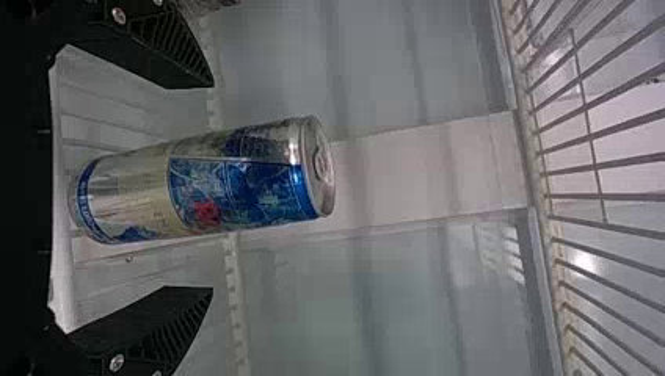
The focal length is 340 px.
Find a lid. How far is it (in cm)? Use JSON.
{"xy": [317, 160], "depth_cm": 16.9}
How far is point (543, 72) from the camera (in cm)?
24.6
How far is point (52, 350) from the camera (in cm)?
8.0
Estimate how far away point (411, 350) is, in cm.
31.7
